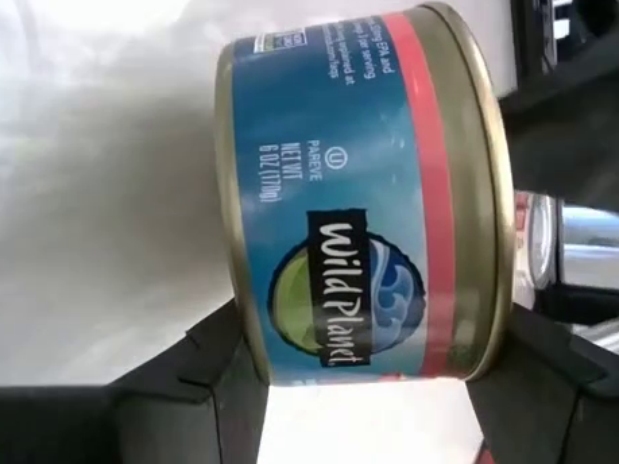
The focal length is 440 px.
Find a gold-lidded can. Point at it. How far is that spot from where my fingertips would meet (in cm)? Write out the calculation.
Where the fingertips would meet: pixel (361, 301), depth ≈ 11.0 cm
Gold-lidded can: pixel (363, 151), depth ≈ 6.6 cm
Forward = object depth - fingertip depth = 6.6 - 11.0 = -4.4 cm
Right of the fingertips ≈ -0.4 cm
Down from the fingertips ≈ -3.0 cm
Total distance = √(forward² + right² + down²) = √((-4.4)² + (-0.4)² + (-3.0)²) = 5.3 cm
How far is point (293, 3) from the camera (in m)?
0.148
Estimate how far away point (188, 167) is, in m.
0.121
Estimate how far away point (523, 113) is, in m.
0.132
